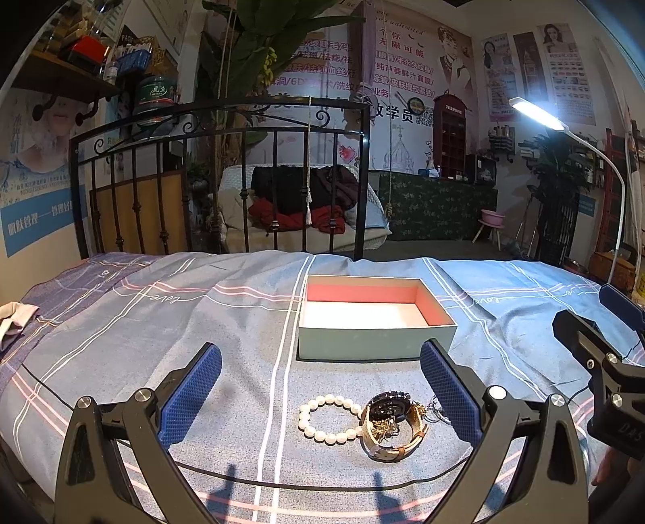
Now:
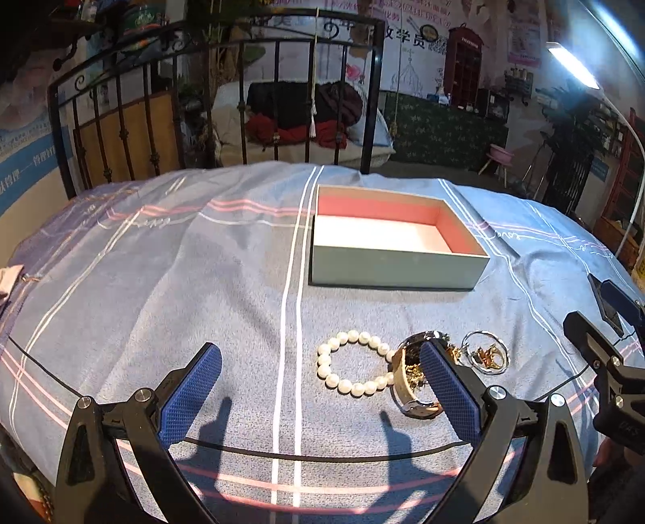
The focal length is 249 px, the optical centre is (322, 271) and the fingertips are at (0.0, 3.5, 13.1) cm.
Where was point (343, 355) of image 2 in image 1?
[321, 413]
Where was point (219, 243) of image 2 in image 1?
[223, 322]
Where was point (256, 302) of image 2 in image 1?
[251, 371]
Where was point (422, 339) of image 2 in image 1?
[386, 398]
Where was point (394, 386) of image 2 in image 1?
[363, 437]
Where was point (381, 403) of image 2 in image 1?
[351, 450]
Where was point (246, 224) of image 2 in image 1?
[245, 308]
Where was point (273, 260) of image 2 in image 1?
[268, 339]
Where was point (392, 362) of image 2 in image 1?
[361, 418]
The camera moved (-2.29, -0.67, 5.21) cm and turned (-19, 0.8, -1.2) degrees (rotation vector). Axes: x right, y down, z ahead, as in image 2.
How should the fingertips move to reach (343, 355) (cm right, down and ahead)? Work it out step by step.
Match in image 1: (321, 413)
Lens distortion: too large to triangulate
Depth ≈ 18.6 cm
Right of the camera ≈ 1.7 cm
Down from the camera ≈ 6.5 cm
Offset = (right, down, depth) − fingertips = (1.7, 6.5, 18.6) − (0.0, 3.5, 13.1) = (1.7, 3.0, 5.5) cm
Between the fingers? no
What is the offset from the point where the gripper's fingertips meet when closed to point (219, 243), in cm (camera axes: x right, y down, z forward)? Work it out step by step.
Match in image 1: (223, 322)
Lens distortion: small
Without the rotation = (223, 322) rotated by (19, -0.8, 1.2) degrees = (220, 236)
Parallax in y = 236 − 243 = -7 px, too small to triangulate
Depth ≈ 28.3 cm
Right of the camera ≈ -12.4 cm
Down from the camera ≈ -3.5 cm
Offset = (right, down, depth) − fingertips = (-12.4, -3.5, 28.3) − (0.0, 3.5, 13.1) = (-12.4, -7.0, 15.2) cm
Between the fingers? no
